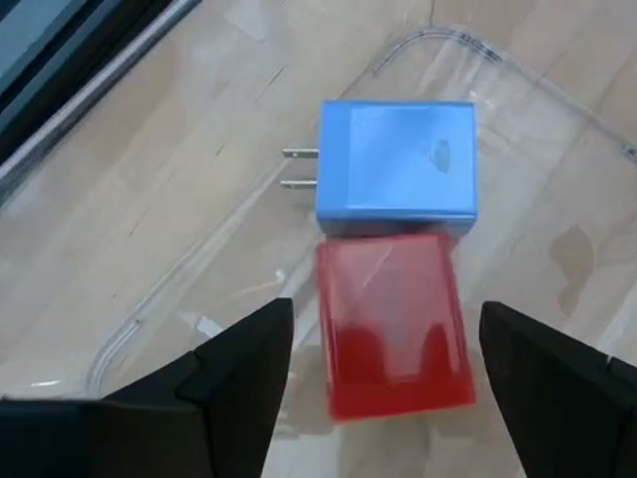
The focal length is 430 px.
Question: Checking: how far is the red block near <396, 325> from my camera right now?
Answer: The camera sees the red block near <396, 325> at a depth of 13.4cm.

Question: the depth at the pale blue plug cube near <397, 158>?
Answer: The scene depth at the pale blue plug cube near <397, 158> is 15.0cm.

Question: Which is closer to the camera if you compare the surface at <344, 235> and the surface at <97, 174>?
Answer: Of the two, the surface at <344, 235> and the surface at <97, 174>, the one nearest the camera is the surface at <344, 235>.

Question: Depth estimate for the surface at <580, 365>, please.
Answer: From where the picture was taken, the surface at <580, 365> is about 6.8cm away.

